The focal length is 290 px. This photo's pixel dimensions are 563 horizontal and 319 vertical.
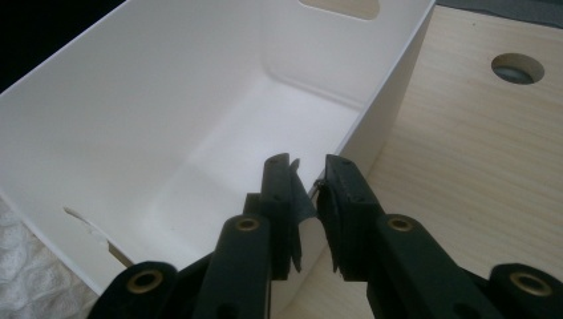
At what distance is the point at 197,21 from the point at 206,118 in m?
0.09

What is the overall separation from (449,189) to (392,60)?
125mm

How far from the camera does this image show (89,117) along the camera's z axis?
20.5 cm

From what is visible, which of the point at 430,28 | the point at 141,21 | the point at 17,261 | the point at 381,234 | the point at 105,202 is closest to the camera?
the point at 381,234

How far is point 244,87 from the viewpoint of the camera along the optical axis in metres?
0.33

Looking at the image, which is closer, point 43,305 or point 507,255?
point 507,255

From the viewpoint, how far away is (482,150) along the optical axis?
26.8 centimetres

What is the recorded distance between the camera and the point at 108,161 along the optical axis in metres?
0.23

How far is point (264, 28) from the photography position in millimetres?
302

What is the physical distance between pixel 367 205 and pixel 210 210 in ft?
0.70

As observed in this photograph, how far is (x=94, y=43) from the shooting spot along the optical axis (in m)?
0.19

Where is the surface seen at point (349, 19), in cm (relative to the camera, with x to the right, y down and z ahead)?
(6.0, -12.3, 25.2)

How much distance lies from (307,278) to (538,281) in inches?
7.45

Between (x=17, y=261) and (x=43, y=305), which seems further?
(x=17, y=261)

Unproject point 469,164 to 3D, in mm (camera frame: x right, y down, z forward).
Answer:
(172, 4, 263)

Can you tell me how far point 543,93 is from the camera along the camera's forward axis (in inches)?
11.47

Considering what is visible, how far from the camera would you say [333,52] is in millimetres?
283

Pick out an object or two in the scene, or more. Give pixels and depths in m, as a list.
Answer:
- bare bin floor [252,140]: 0.299 m
